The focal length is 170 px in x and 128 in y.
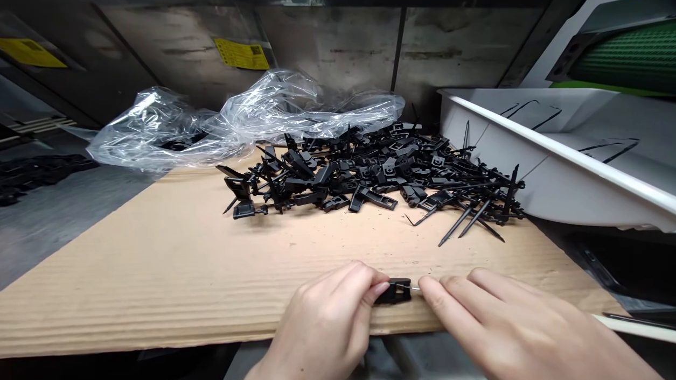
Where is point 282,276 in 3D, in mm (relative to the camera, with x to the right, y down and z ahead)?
(-52, 112, 177)

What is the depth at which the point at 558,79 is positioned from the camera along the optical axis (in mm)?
271

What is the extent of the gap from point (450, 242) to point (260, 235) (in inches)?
8.77

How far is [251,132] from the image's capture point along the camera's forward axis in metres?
0.27

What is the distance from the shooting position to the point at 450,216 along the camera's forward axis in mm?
209

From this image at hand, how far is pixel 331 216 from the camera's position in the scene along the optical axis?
0.754 ft

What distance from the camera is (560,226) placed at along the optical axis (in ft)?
0.59

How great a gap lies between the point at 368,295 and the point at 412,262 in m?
0.07

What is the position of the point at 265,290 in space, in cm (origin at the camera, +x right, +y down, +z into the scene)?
(-6.5, 12.4, 17.0)

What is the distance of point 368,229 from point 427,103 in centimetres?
53.0

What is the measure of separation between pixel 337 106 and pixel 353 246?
41.7 centimetres

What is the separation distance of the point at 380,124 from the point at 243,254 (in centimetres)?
32.6

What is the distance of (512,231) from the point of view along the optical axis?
183 mm

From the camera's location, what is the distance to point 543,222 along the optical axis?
0.19 metres

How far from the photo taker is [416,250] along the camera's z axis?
17.9 centimetres

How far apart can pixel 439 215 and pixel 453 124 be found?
29.5 centimetres

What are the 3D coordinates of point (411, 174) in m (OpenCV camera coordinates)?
(0.112, -0.031, 0.245)

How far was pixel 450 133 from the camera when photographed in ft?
1.17
